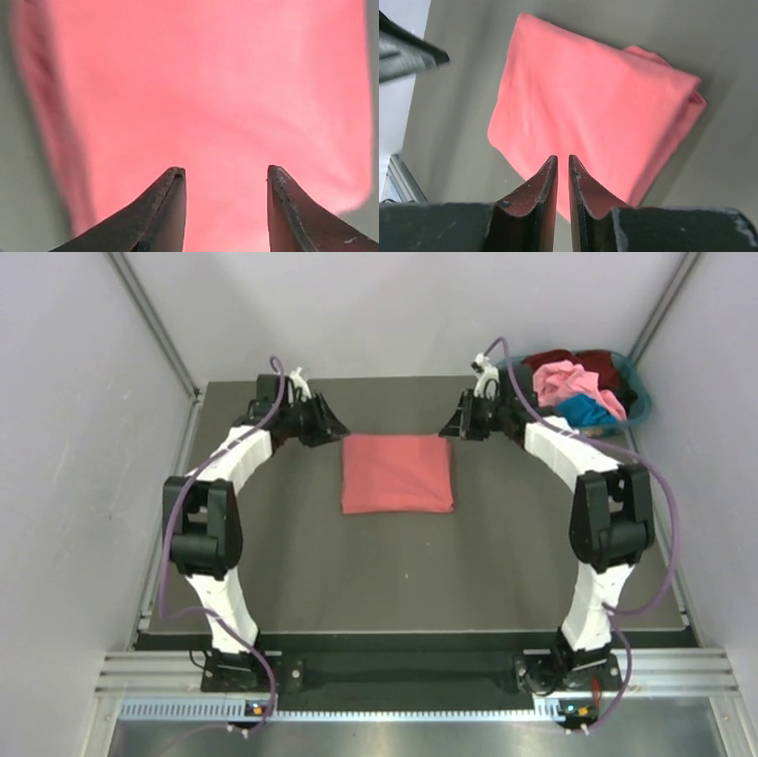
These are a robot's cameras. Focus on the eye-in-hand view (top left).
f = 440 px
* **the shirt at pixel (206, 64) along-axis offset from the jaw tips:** 12.4 cm
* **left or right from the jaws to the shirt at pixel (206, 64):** Left
